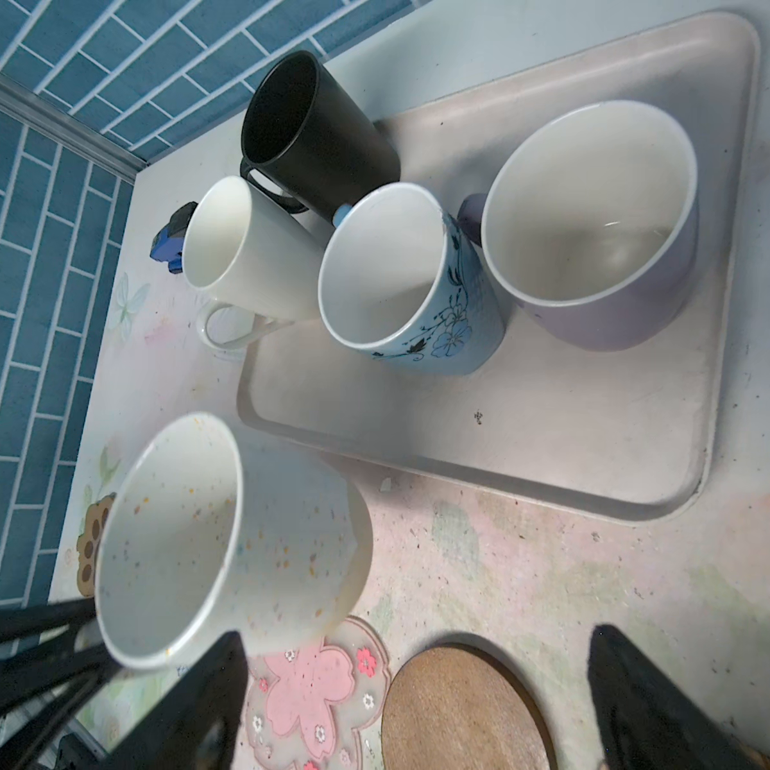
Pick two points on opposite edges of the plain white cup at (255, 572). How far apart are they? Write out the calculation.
Physical span ≈ 10.3 cm
Edges: (107, 518), (350, 608)
Span in the image = √((350 - 107)² + (608 - 518)²) = 259 px
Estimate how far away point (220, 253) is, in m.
0.34
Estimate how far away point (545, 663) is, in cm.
24.1
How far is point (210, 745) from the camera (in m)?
0.08
